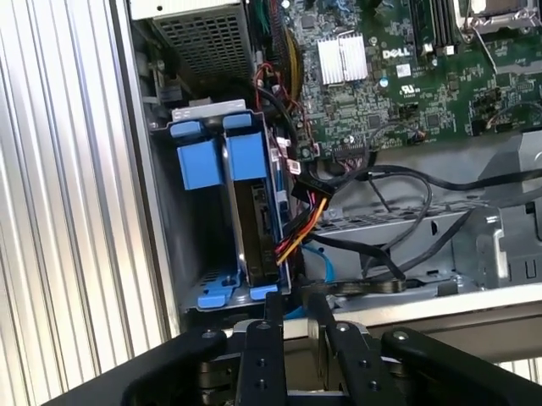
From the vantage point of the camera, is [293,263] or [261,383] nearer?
[261,383]

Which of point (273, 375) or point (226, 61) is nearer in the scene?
point (273, 375)

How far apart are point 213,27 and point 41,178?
0.908ft

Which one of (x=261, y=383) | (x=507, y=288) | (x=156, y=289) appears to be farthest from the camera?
(x=156, y=289)

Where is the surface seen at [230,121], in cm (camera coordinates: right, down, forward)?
(-2.4, -5.0, 19.4)

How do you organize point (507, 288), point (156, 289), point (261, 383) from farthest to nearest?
point (156, 289) → point (507, 288) → point (261, 383)

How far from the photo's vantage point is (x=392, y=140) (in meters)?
0.332

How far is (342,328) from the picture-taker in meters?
0.116

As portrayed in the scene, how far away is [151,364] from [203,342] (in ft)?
0.057

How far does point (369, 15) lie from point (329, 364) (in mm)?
332

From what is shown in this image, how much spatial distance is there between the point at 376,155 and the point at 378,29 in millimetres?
123

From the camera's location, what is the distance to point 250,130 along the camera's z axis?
20.2 cm

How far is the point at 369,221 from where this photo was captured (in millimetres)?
289

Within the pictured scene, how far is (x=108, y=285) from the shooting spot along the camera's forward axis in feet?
1.213

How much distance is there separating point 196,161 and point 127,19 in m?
0.086

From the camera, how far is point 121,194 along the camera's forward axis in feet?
1.193

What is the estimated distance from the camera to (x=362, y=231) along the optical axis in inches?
10.15

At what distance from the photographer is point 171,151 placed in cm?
21.8

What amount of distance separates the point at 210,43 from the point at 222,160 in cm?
8.6

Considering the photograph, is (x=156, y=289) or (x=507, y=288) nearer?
(x=507, y=288)

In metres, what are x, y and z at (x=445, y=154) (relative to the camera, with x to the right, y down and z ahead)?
(0.179, -0.055, 0.344)

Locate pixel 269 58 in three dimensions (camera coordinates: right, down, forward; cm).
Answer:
(-0.2, -14.4, 32.4)

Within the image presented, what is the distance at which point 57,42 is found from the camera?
0.353 meters
